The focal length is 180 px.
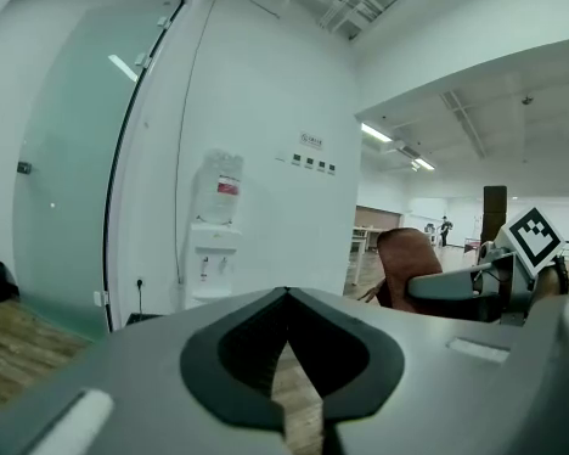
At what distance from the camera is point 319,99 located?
1.432 meters

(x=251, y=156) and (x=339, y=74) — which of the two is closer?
(x=251, y=156)

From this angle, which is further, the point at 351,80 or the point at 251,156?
the point at 351,80

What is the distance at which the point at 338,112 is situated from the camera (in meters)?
1.545

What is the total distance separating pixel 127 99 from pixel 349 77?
2050 millimetres

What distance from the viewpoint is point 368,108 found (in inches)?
58.59

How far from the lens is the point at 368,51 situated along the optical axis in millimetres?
1365

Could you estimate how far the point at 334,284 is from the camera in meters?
1.865

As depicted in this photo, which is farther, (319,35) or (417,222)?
(417,222)

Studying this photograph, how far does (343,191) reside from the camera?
171.2 centimetres

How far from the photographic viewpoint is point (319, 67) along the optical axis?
4.508ft

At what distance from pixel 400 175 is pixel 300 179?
15.867 ft

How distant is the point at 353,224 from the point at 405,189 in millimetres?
4392

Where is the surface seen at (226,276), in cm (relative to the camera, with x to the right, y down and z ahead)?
(-34.9, 30.5, 109.3)

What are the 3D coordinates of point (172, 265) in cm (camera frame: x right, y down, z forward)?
(-77.9, 28.4, 117.4)

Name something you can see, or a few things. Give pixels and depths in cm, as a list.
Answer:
- dispenser (218, 239): 100.1 cm
- cloth (405, 254): 22.0 cm

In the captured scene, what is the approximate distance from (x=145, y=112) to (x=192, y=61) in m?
0.559

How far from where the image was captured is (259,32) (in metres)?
1.072
